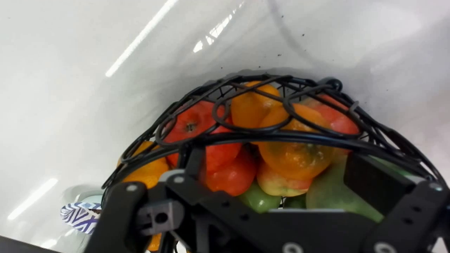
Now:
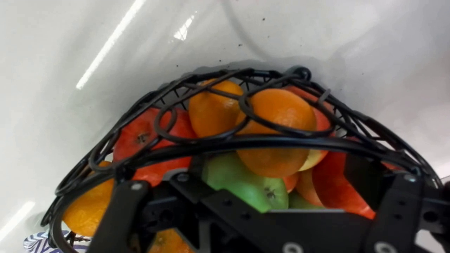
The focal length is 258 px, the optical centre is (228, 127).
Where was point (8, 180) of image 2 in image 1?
[58, 152]
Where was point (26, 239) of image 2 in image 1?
[63, 207]
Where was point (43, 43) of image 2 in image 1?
[114, 39]
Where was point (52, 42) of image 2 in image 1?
[122, 39]
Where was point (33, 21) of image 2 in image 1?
[110, 21]
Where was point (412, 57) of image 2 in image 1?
[438, 79]
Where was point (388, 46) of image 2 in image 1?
[416, 67]
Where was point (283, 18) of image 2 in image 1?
[323, 34]
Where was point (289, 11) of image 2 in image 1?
[328, 29]
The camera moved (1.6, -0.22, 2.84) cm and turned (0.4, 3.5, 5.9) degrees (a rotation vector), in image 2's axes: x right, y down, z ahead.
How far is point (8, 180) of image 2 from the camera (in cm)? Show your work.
Same point in image 1: (58, 152)
Lens distortion: small
Without the rotation = (58, 152) rotated by (-0.4, -3.5, -5.9) degrees = (38, 174)
Shift in x = 38 - 8 = 30 px
Pixels from centre = 38 - 228 = -190 px
Depth = (focal length × move right - pixels from centre × move ahead) / shift = (258 × 1.6 - (-190) × 2.84) / 30 = (412.8 - (-539.6)) / 30 = 952.4 / 30 = 31.7 cm
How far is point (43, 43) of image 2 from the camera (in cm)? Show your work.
Same point in image 1: (114, 39)
Lens distortion: small
Without the rotation = (114, 39) rotated by (-0.4, -3.5, -5.9) degrees = (86, 52)
Shift in x = 86 - 43 = 43 px
Pixels from centre = 86 - 228 = -142 px
Depth = (focal length × move right - pixels from centre × move ahead) / shift = (258 × 1.6 - (-142) × 2.84) / 43 = (412.8 - (-403.28)) / 43 = 816.08 / 43 = 19.0 cm
